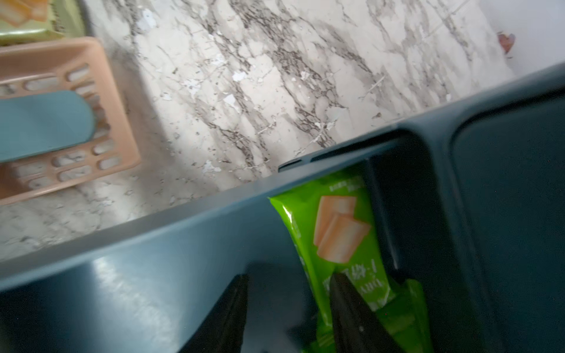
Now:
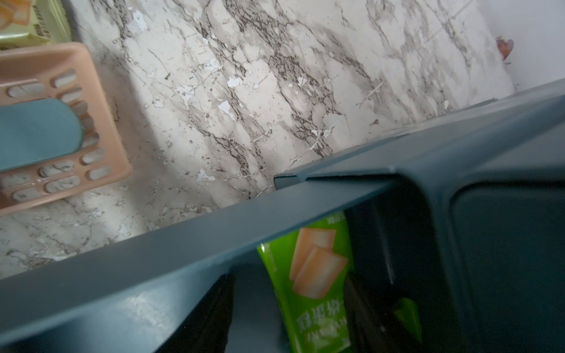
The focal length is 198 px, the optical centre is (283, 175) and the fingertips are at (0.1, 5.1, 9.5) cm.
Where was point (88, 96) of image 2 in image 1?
[100, 89]
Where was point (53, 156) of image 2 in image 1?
[67, 145]
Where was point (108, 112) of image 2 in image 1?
[120, 103]
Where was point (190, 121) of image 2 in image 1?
[197, 114]
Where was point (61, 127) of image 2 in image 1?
[74, 117]
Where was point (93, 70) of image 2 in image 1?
[106, 64]
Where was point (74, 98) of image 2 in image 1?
[87, 91]
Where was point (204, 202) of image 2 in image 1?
[211, 193]
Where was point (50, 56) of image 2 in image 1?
[66, 50]
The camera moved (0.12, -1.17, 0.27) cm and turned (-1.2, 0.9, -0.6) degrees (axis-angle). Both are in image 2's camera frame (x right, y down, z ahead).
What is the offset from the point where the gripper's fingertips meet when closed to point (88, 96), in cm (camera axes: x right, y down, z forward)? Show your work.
Match in image 1: (100, 89)
Lens distortion: small
Corrected for the turn = (100, 89) rotated by (1.2, -0.9, 0.6) degrees = (93, 81)
Parallax in y = 81 - 96 = -15 px
Pixels from centre = 81 - 175 = -94 px
Depth = (focal length * move down - pixels from centre * move ahead) / parallax = (198 * (-1.17) - (-94) * 0.27) / (-15) = (-231.66 - (-25.38)) / (-15) = -206.28 / (-15) = 13.8 cm
Right of the camera ≈ -13.7 cm
Down from the camera ≈ -5.1 cm
From the fingertips = (right, down, depth) - fingertips = (-13.7, -5.1, 13.8) - (0.1, 5.1, 9.5) = (-13.8, -10.2, 4.3) cm
Between the fingers? no
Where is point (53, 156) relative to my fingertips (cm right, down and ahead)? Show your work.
Match in image 1: (67, 145)
Lens distortion: small
Corrected for the turn = (67, 145) rotated by (1.2, -0.9, 0.6) degrees = (60, 138)
Parallax in y = 138 - 156 = -18 px
Pixels from centre = 138 - 175 = -37 px
Depth = (focal length * move down - pixels from centre * move ahead) / parallax = (198 * (-1.17) - (-37) * 0.27) / (-18) = (-231.66 - (-9.99)) / (-18) = -221.67 / (-18) = 12.3 cm
Right of the camera = (x - centre x) * depth / focal length = (53 - 283) * 12.3 / 198 = -14.3 cm
Down from the camera = (y - centre y) * depth / focal length = (156 - 175) * 12.3 / 198 = -1.2 cm
From the fingertips = (right, down, depth) - fingertips = (-14.3, -1.2, 12.3) - (0.1, 5.1, 9.5) = (-14.4, -6.3, 2.8) cm
Between the fingers? no
